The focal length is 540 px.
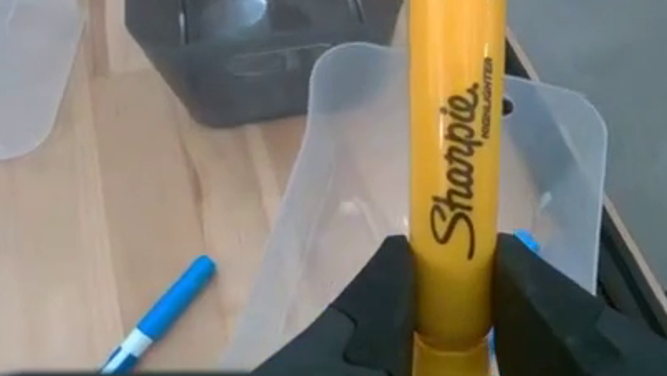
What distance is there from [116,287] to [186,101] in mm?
107

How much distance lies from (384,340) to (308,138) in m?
0.214

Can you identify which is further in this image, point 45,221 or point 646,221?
point 646,221

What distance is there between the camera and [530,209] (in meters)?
0.304

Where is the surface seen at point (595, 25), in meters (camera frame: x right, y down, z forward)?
(0.747, -0.464, 1.448)

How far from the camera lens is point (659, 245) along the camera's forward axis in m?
1.152

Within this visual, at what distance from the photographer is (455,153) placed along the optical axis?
92mm

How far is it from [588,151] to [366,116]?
130 mm

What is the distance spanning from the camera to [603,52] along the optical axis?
1.404 m

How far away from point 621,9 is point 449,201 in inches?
66.76

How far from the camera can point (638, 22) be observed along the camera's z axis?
1.454 meters

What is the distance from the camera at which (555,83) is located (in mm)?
1358

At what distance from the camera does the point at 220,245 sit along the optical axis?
1.000 ft

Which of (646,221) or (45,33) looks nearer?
(45,33)

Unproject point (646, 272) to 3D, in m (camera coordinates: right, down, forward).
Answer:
(0.174, 0.047, 0.280)

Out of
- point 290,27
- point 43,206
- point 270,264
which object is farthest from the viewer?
point 290,27

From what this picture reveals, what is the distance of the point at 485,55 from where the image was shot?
0.089m

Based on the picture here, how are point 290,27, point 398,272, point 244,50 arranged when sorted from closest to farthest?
1. point 398,272
2. point 244,50
3. point 290,27

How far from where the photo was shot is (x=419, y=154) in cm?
9.4

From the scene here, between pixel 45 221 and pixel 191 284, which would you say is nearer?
pixel 191 284

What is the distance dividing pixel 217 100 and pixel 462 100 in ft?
0.781

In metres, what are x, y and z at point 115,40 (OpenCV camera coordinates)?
(-0.144, -0.098, 0.373)
